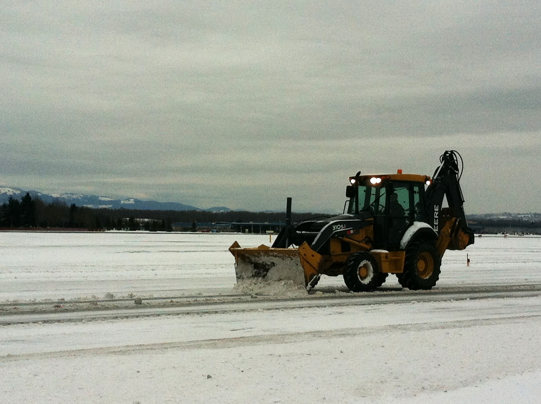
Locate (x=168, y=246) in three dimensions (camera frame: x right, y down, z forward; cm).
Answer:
(-616, 272, 3931)

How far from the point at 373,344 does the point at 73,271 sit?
1415 centimetres

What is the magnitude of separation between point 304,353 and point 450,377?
1.72 meters

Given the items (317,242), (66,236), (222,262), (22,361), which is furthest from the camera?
(66,236)

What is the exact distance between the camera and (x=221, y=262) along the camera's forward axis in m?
25.1

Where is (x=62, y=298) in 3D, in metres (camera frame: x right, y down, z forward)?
(-4.20, 1.94, 13.13)

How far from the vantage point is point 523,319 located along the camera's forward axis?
10610 mm

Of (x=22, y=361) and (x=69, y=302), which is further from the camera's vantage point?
(x=69, y=302)

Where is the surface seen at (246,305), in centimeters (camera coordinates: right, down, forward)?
(-43, 189, 1189)

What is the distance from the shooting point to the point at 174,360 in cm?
705

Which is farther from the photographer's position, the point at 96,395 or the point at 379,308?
the point at 379,308

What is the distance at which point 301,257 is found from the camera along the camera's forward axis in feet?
43.5

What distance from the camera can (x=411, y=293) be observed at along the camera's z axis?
1431 cm

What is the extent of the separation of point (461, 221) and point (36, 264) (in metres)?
14.6

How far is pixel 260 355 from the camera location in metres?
7.42

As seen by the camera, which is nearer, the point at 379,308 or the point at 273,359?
the point at 273,359

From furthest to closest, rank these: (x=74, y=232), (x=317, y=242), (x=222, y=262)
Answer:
(x=74, y=232), (x=222, y=262), (x=317, y=242)

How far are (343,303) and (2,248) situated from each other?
26.8 metres

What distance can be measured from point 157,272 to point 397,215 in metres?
8.46

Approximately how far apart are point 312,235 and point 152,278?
18.3 ft

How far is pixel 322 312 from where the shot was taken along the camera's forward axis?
1101cm

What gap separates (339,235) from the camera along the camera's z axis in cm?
1402

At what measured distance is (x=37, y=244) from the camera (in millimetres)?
39691
